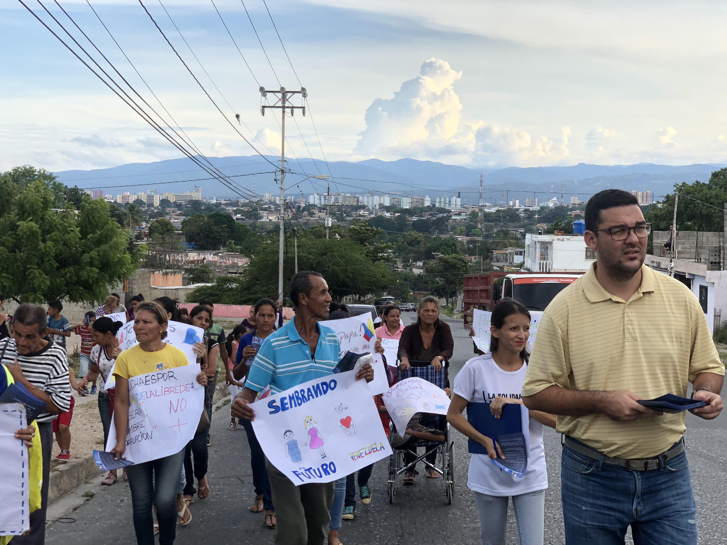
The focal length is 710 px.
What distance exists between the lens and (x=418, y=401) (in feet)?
21.9

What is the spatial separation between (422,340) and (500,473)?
140 inches

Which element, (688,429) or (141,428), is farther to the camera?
(688,429)

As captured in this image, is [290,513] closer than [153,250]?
Yes

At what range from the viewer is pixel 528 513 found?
4223mm

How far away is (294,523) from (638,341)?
8.51 ft

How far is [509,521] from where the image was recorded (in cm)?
645

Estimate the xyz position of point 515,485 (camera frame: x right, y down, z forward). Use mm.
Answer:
(914, 1277, 4234)

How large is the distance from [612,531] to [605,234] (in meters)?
1.28

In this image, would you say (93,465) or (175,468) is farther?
(93,465)

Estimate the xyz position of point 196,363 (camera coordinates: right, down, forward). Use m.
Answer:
(-1.35, 0.74, 5.69)

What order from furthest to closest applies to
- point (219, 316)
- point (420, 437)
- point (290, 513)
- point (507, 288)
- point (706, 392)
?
point (219, 316) > point (507, 288) > point (420, 437) > point (290, 513) > point (706, 392)

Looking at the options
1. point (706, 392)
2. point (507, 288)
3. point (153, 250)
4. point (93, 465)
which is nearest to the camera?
point (706, 392)

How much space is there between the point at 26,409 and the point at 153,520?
1593mm

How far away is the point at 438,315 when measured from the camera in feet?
25.8

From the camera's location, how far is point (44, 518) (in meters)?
4.84

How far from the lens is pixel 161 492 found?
5148mm

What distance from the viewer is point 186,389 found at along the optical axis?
18.4 feet

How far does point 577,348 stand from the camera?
10.00 ft

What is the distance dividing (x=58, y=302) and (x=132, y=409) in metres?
8.37

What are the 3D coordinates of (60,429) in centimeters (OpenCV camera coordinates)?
(-320, 166, 745)

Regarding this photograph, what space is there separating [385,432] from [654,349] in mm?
4236

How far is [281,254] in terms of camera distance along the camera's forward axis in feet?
127
